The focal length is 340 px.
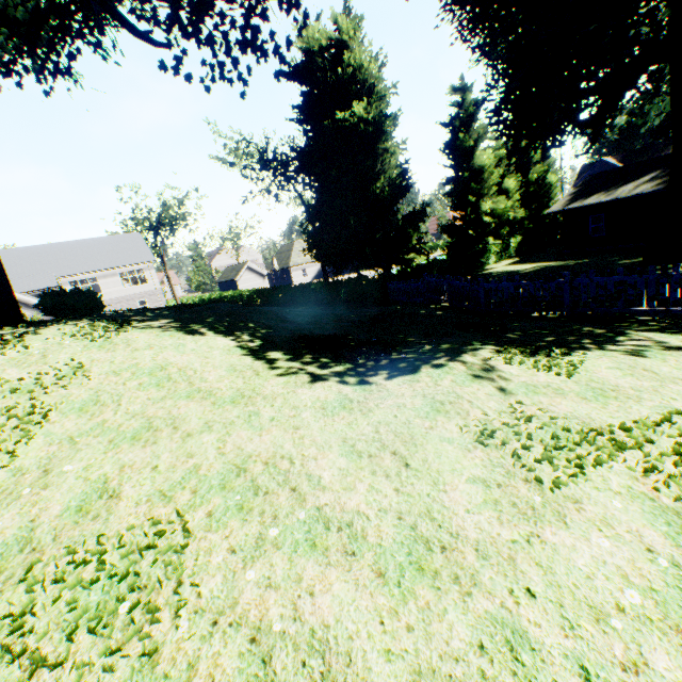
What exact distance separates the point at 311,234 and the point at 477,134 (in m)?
18.7

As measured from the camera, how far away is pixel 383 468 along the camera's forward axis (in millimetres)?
3844

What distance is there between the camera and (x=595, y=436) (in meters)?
4.05

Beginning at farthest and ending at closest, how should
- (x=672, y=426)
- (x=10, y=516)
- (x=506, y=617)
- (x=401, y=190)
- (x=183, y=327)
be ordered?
(x=401, y=190) → (x=183, y=327) → (x=672, y=426) → (x=10, y=516) → (x=506, y=617)

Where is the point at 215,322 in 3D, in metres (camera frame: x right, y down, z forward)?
(-3.75, -0.56, 10.20)

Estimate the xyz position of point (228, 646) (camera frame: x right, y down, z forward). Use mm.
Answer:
(-741, 2011, 2246)

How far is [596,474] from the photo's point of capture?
3.46m

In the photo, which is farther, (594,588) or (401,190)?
(401,190)

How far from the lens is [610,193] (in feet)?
81.0

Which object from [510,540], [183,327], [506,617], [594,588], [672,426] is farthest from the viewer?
[183,327]

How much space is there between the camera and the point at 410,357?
23.4ft

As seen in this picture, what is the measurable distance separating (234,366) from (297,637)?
5765 mm

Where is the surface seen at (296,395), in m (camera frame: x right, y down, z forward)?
(-0.75, 0.93, 5.77)

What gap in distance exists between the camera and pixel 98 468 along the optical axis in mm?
4277

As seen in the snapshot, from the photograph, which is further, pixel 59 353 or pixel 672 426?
pixel 59 353

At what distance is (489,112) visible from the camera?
2236cm

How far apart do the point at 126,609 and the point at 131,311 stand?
40.9 feet

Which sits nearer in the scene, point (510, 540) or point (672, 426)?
point (510, 540)

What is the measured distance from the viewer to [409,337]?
344 inches

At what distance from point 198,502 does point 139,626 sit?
1227 mm

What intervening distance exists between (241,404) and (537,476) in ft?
14.1

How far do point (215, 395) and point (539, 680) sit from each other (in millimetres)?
5391

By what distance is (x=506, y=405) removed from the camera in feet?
16.0
